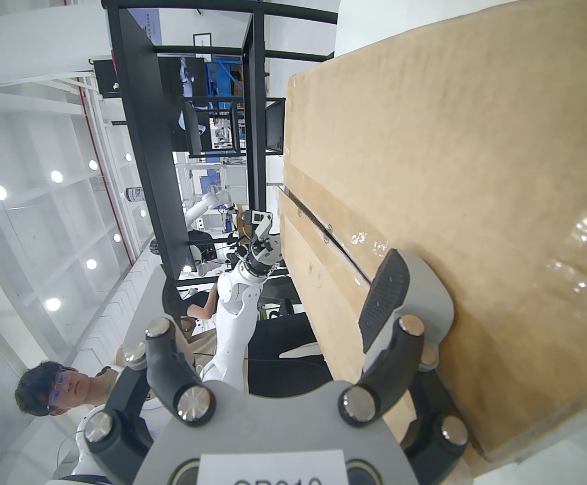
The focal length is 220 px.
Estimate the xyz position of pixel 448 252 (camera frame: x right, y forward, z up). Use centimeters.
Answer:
(6.0, 8.0, -0.4)

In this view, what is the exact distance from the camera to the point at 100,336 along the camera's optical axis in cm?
434.9

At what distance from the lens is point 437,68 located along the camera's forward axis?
72 mm

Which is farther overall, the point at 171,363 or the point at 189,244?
the point at 189,244

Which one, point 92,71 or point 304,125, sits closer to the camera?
point 304,125

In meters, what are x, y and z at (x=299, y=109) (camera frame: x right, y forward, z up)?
(0.013, 0.215, 0.132)

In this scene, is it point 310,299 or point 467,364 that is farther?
point 310,299

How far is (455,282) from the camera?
79 millimetres

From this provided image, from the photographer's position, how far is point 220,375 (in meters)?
0.559

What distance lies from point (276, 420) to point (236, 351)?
1.916 ft

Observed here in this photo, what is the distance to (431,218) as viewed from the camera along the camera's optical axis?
3.38 inches

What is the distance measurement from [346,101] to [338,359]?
187 mm

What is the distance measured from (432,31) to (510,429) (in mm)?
135

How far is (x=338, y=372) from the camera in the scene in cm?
18.2

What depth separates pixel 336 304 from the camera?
177 millimetres

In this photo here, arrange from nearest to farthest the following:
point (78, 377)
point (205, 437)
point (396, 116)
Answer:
point (205, 437)
point (396, 116)
point (78, 377)

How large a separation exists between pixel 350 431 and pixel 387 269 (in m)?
0.060

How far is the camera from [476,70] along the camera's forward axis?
0.197 feet

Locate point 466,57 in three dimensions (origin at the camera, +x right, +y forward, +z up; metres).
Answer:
(0.056, 0.062, 0.058)

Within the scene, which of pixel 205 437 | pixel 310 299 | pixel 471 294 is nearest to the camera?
pixel 205 437

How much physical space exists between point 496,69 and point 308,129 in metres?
0.153

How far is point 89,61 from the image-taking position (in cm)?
264.0

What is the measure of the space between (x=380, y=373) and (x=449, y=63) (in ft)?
0.338
